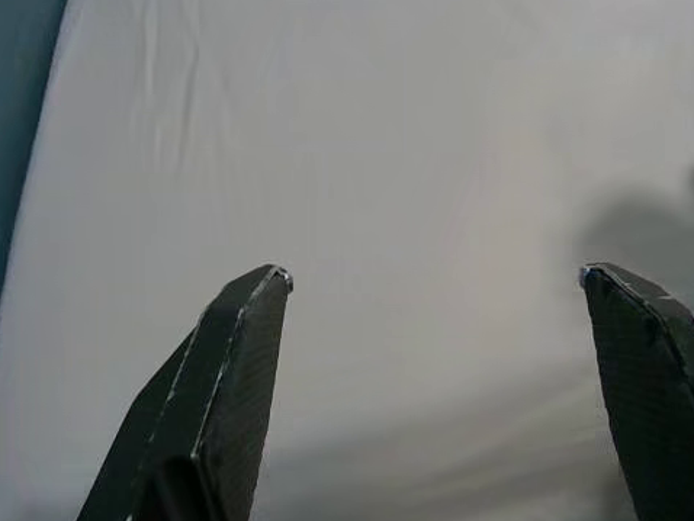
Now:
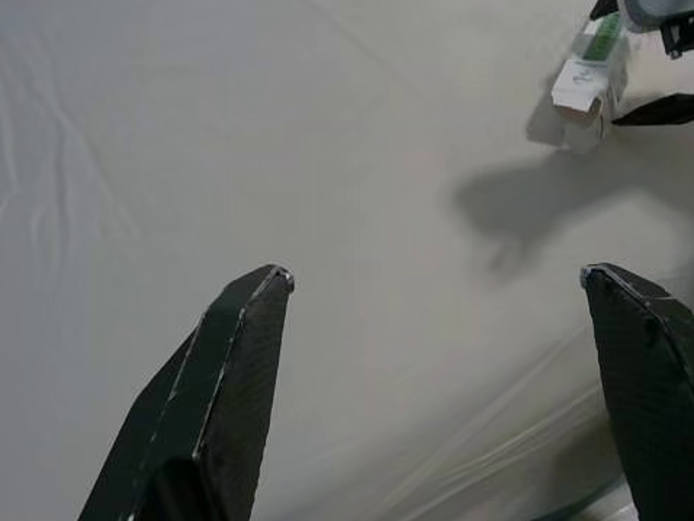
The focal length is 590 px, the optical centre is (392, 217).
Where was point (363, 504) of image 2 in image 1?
[423, 463]
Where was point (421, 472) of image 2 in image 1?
[490, 445]
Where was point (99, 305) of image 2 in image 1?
[203, 217]
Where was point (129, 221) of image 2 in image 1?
[245, 143]
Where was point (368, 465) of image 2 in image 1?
[435, 424]
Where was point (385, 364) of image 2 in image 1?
[472, 327]
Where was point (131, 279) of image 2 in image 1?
[236, 198]
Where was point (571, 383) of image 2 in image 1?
hidden
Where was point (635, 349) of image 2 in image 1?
on the gripper
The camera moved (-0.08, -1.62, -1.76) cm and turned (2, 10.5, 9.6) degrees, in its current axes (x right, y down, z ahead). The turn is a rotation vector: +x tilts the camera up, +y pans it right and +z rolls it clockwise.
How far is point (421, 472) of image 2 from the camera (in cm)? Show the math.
In image 1: (490, 445)
Lens distortion: small
Without the rotation = (490, 445) rotated by (-2, -10.5, -9.6) degrees = (420, 454)
Parallax in y = 454 − 472 = -18 px
Pixels from centre = 454 − 217 = 237 px
Depth = (focal length × move down − pixels from centre × move ahead) ÷ parallax = (590 × (-1.62) − 237 × (-1.76)) ÷ (-18) = (-955.8 − (-417.12)) ÷ (-18) = -538.68 ÷ (-18) = 29.9 cm
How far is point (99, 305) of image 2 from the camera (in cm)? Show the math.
In image 1: (203, 217)
Lens distortion: small
Without the rotation = (203, 217) rotated by (-2, -10.5, -9.6) degrees = (80, 282)
Parallax in y = 282 − 305 = -23 px
Pixels from centre = 282 − 217 = 65 px
Depth = (focal length × move down − pixels from centre × move ahead) ÷ parallax = (590 × (-1.62) − 65 × (-1.76)) ÷ (-23) = (-955.8 − (-114.4)) ÷ (-23) = -841.4 ÷ (-23) = 36.6 cm
